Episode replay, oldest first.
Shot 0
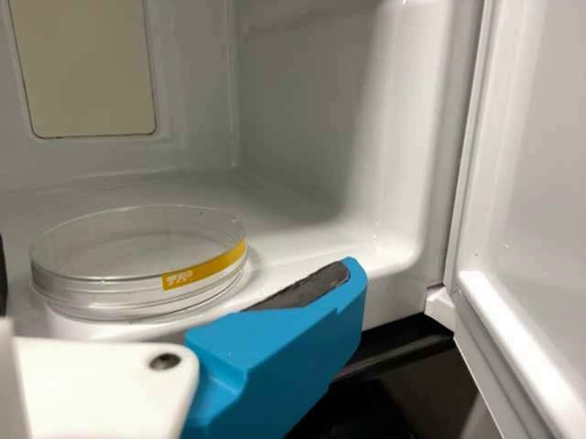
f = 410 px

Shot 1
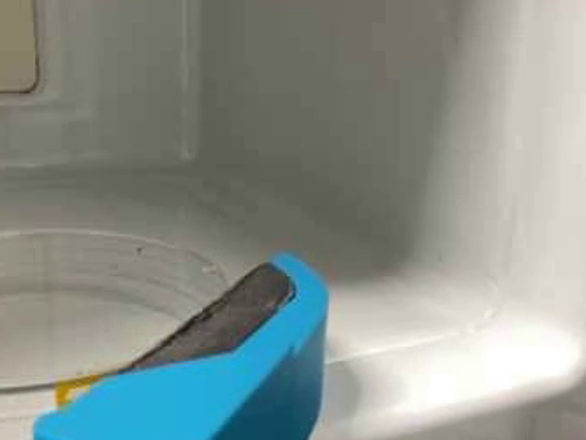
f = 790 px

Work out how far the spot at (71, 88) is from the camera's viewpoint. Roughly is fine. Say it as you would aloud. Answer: thirty-three centimetres
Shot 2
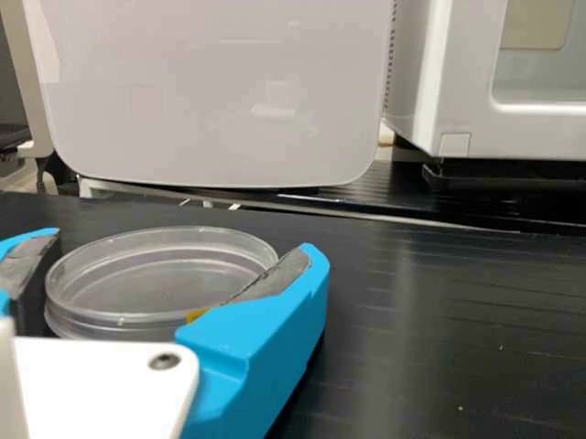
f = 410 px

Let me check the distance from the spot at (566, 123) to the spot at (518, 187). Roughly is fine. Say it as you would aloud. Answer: five centimetres
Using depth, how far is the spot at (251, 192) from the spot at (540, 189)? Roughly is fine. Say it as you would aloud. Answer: twenty-one centimetres
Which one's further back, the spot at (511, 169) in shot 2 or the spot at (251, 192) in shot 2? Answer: the spot at (251, 192) in shot 2
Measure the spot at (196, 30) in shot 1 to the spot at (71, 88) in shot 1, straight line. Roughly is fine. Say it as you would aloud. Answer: six centimetres
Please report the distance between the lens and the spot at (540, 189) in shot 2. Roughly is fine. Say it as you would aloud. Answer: twenty-eight centimetres
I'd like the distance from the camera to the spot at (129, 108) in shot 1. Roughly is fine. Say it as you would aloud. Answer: thirty-four centimetres
